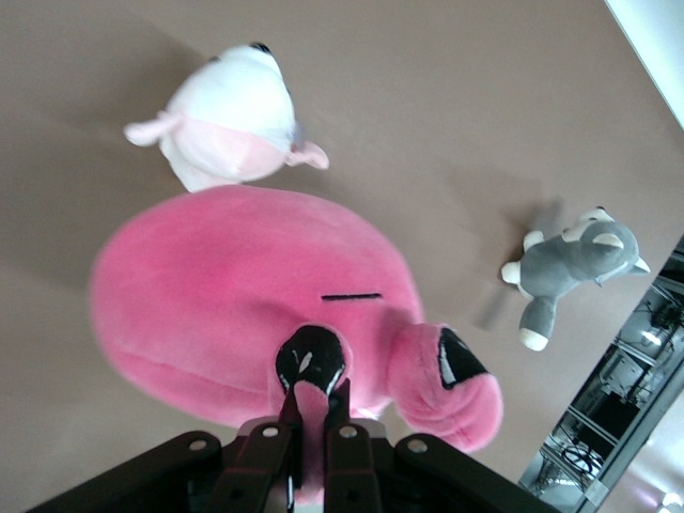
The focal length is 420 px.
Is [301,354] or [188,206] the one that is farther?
[188,206]

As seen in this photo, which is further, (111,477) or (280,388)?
(280,388)

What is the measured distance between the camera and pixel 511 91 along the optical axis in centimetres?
63.1

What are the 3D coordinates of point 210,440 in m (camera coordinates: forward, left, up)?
(0.114, 0.037, -0.050)

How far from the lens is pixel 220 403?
17.8cm

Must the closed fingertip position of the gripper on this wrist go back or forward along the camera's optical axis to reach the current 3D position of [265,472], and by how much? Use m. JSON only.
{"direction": "back", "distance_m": 0.069}

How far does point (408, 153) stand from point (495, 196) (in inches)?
7.80

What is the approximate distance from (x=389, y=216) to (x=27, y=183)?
43.3 cm

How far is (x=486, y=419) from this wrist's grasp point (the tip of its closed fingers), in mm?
68

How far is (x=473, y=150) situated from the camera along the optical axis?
639mm

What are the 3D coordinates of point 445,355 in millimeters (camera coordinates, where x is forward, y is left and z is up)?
(177, -43, -40)

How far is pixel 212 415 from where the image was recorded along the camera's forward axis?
18.0 cm

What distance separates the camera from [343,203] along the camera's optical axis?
22.51 inches

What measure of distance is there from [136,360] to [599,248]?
0.680 metres

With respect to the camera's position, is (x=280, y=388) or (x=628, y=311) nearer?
(x=280, y=388)

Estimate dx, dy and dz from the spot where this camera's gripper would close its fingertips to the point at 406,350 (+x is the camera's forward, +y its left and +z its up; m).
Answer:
(0.024, -0.038, 0.022)

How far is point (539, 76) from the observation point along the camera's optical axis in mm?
645

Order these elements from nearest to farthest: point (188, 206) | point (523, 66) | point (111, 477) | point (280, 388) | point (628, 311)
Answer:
point (111, 477) < point (280, 388) < point (188, 206) < point (523, 66) < point (628, 311)

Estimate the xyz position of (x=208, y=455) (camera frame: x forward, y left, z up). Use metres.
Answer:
(0.108, 0.036, -0.051)

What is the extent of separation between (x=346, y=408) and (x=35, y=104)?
1.424 ft

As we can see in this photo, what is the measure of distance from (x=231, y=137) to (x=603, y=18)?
675mm

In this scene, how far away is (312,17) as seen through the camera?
468mm

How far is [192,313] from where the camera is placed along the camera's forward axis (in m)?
0.181

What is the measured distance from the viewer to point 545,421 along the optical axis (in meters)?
1.055

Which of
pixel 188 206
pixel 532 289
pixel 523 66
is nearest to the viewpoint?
pixel 188 206

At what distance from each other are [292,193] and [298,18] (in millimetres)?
342

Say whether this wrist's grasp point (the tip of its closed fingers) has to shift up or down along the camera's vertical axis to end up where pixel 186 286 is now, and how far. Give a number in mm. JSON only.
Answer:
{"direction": "up", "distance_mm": 51}
